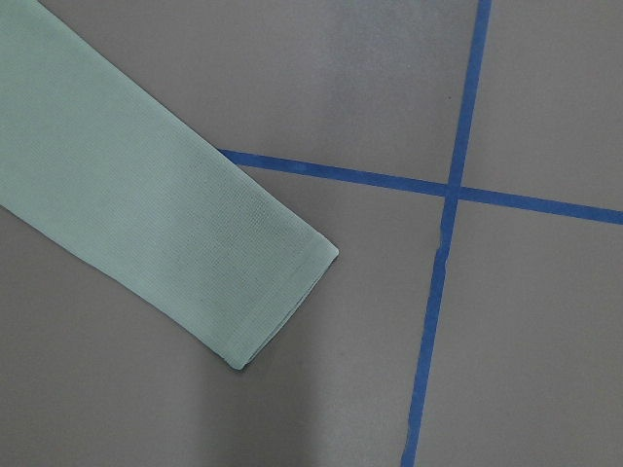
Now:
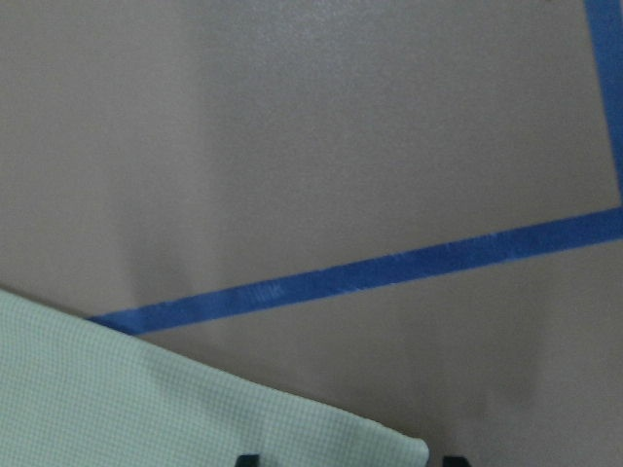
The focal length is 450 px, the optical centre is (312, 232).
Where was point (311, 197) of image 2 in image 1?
[332, 135]
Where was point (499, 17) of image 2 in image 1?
[430, 97]
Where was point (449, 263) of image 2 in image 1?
[376, 183]
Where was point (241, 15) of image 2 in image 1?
[334, 53]
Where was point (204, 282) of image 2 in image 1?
[272, 153]
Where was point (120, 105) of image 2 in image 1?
[268, 66]
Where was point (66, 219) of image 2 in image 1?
[223, 103]
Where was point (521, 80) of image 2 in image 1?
[429, 123]
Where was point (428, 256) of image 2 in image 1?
[369, 177]
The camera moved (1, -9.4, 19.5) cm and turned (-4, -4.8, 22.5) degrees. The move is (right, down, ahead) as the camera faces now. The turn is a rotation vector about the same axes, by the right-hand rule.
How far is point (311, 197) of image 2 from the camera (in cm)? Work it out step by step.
In image 1: (332, 135)
Lens distortion: small
Corrected for the turn = (332, 135) rotated by (4, 4.8, -22.5) degrees = (324, 94)
Shift in y = 94 - 197 = -103 px
Pixels from centre = 94 - 232 = -138 px
Depth = (focal length * move down - pixels from centre * move ahead) / shift = (450 * (-9.4) - (-138) * 19.5) / (-103) = (-4230 - (-2691)) / (-103) = -1539 / (-103) = 14.9 cm
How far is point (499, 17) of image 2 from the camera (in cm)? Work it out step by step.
In image 1: (430, 97)
Lens distortion: small
Corrected for the turn = (430, 97) rotated by (4, 4.8, -22.5) degrees = (403, 15)
Shift in x = 403 - 499 = -96 px
Pixels from centre = 403 - 312 = 91 px
Depth = (focal length * move right - pixels from centre * move ahead) / shift = (450 * 1 - 91 * 19.5) / (-96) = (450 - 1774.5) / (-96) = -1324.5 / (-96) = 13.8 cm
